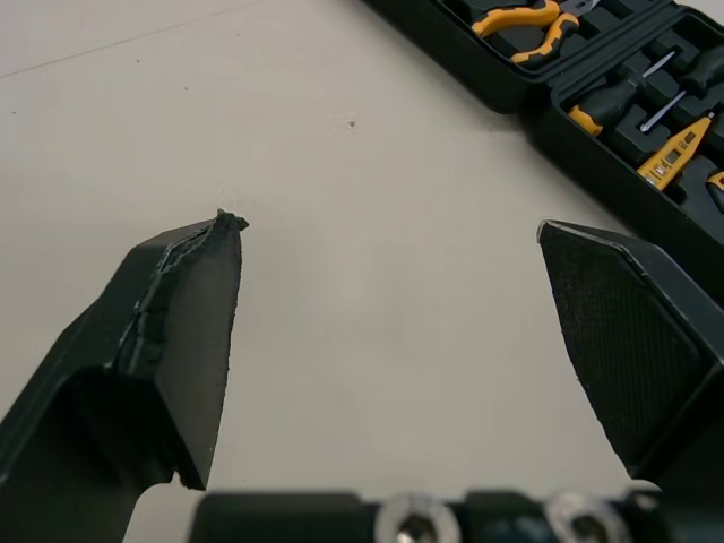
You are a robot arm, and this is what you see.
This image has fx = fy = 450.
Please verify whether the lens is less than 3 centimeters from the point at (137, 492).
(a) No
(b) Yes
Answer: a
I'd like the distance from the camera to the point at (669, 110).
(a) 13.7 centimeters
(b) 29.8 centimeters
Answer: b
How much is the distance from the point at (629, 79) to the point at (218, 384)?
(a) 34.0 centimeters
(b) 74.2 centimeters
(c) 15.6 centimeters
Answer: a
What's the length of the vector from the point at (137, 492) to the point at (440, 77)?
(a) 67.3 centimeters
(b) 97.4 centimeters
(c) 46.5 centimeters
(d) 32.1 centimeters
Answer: d
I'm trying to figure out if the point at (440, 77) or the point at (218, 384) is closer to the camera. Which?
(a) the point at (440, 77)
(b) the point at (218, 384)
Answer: b
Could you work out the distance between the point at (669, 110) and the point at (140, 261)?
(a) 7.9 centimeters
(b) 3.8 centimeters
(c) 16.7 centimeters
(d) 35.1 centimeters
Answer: d
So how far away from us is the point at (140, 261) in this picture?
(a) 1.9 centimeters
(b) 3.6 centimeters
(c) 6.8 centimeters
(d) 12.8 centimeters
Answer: c
